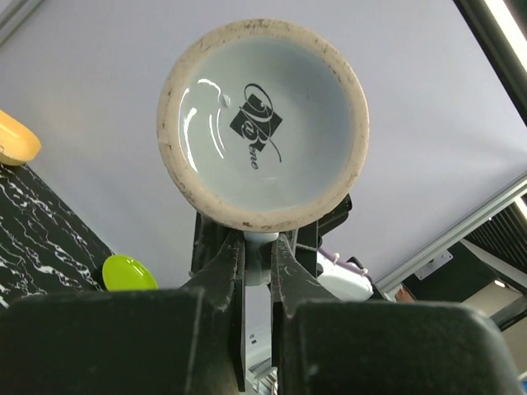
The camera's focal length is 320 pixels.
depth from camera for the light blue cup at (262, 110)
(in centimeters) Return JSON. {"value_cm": 10}
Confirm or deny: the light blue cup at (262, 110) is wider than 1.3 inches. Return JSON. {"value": true}
